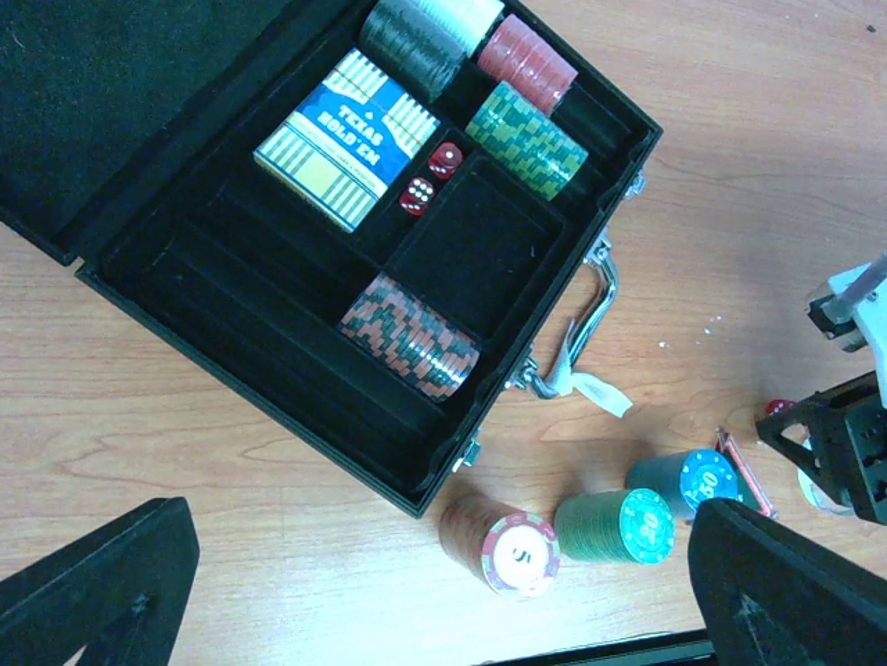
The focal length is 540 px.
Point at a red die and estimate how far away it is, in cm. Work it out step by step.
Pixel: (417, 197)
Edges: (408, 211), (427, 180)
Size in pixels = sqrt((427 - 408)^2 + (211 - 180)^2) = 36 px
True size ≈ 2.1 cm
Distance = focal length * true size / size in pixels = 540 * 2.1 / 36 = 31.5 cm
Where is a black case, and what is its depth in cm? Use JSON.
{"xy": [140, 104], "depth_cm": 24.2}
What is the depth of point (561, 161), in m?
0.323
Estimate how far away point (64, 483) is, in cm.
26.2
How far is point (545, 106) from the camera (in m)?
0.341
